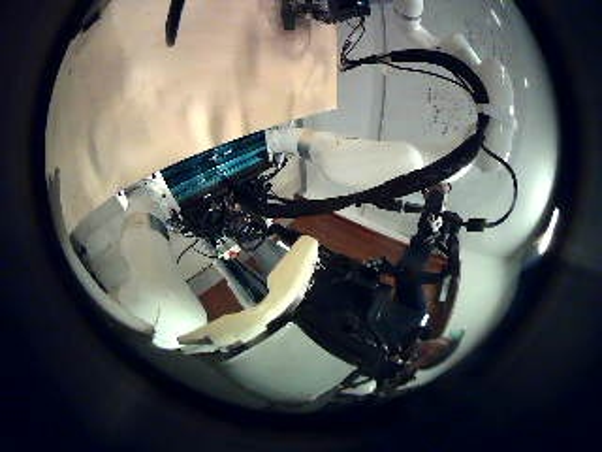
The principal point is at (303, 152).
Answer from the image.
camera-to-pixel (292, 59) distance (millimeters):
409
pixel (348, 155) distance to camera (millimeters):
280
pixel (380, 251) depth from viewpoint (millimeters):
1054
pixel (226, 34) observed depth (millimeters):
237
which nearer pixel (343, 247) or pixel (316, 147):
pixel (316, 147)
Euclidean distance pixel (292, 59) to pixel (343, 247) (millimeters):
1509
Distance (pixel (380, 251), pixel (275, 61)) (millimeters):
1595
